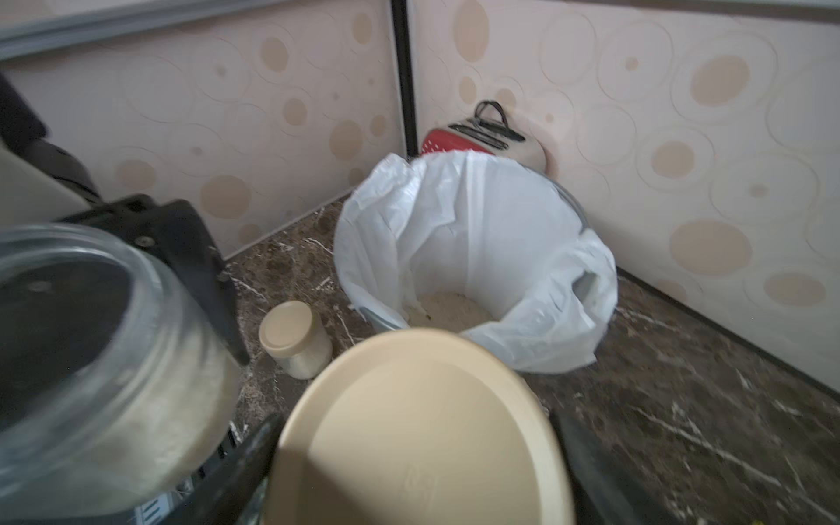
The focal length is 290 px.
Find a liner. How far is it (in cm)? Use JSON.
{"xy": [477, 228], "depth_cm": 43.9}
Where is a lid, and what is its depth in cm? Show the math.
Location: (418, 432)
Endpoints: (285, 426), (551, 426)
Apparent size = 551 - 285 = 266 px
Physical size ≈ 7.1 cm
Distance from the camera = focal length * physical size / apparent size = 290 * 7.1 / 266 = 7.7 cm
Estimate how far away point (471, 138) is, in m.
0.599
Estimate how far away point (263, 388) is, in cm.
50.1
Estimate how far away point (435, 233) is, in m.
0.419
